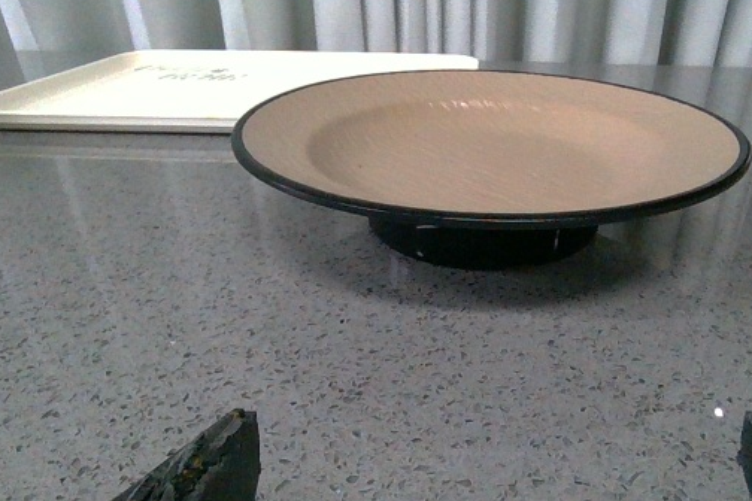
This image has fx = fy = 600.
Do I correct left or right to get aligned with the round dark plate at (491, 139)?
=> right
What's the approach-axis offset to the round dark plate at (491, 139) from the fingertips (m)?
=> approx. 0.256 m
